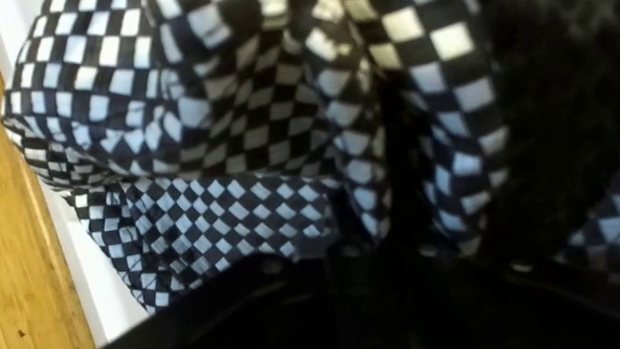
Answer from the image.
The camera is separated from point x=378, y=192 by 4.8 in.
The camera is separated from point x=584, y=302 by 4.4 in.
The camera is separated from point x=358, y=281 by 4.5 in.
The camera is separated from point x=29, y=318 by 42.9 in.
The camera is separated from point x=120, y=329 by 35.4 in.
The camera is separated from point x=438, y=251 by 5.1 in.
